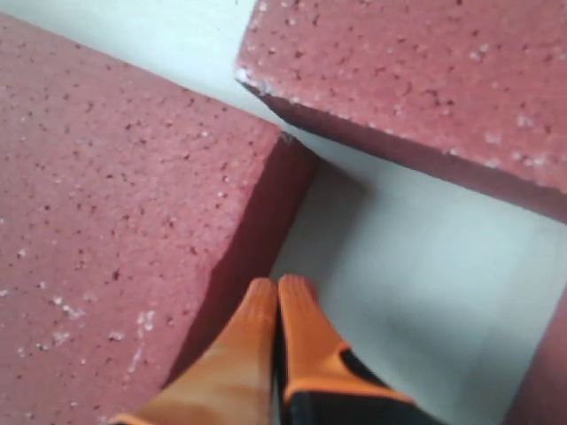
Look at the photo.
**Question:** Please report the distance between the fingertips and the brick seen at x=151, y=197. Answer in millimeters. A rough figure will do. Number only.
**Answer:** 48

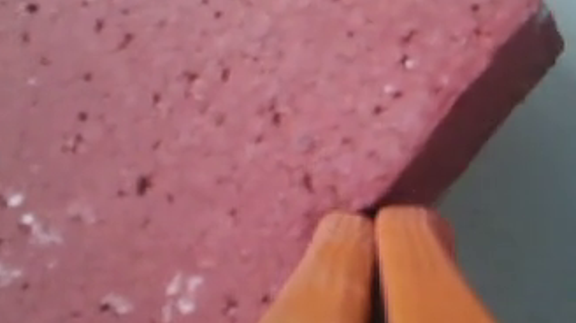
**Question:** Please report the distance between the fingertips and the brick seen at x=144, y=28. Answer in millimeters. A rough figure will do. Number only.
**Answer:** 53

